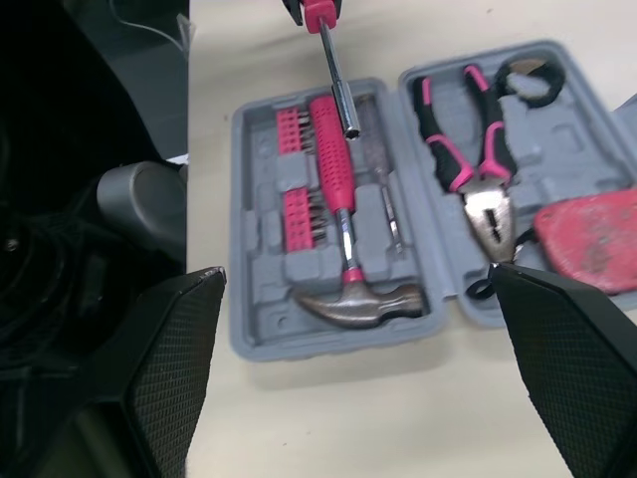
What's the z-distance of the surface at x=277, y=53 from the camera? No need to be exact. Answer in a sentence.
From where the picture was taken, the surface at x=277, y=53 is about 36 cm away.
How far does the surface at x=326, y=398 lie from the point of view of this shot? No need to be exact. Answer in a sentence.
In camera coordinates, the surface at x=326, y=398 has a depth of 21 cm.
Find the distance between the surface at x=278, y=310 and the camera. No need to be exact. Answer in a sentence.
Looking through the camera, the surface at x=278, y=310 is about 23 cm away.
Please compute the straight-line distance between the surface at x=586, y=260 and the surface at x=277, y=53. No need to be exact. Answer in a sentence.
The direct distance between the surface at x=586, y=260 and the surface at x=277, y=53 works out to 30 cm.
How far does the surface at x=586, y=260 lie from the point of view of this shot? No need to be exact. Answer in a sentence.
The surface at x=586, y=260 has a depth from the camera of 20 cm.
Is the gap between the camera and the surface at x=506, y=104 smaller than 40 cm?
Yes
